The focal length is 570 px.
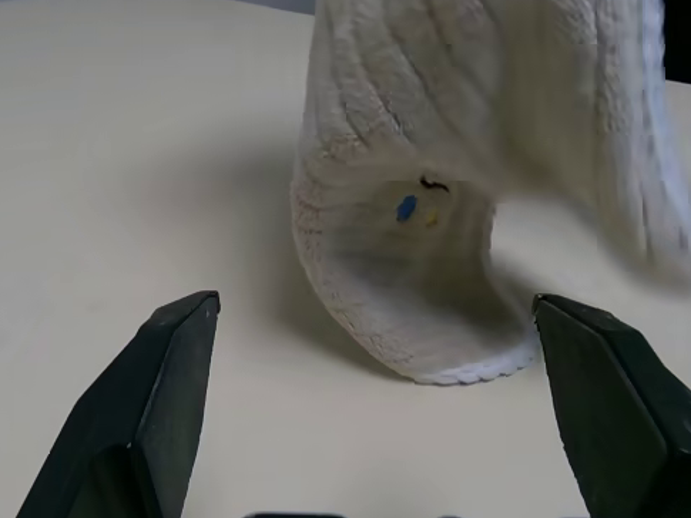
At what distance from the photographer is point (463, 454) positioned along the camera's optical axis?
23.0cm

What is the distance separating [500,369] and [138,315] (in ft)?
0.62

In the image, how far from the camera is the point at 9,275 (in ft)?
1.06

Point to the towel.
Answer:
(479, 121)

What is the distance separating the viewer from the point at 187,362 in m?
0.10

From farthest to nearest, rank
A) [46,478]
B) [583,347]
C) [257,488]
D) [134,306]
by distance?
1. [134,306]
2. [257,488]
3. [583,347]
4. [46,478]

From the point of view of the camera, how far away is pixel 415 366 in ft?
0.84

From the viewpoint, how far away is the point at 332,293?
239 mm

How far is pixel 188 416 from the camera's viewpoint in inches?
3.83

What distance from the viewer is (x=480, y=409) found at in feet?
0.82

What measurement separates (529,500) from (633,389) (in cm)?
15.7

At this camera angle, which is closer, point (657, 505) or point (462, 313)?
point (657, 505)

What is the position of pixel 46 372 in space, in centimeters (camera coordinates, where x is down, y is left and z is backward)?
(5.5, 14.4, -26.2)

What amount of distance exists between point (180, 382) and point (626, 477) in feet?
0.23

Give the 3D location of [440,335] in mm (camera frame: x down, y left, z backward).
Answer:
(37, -46, -272)

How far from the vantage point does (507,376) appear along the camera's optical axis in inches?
10.56

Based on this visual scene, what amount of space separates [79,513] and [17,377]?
23.2 cm

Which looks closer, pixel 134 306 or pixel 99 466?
pixel 99 466
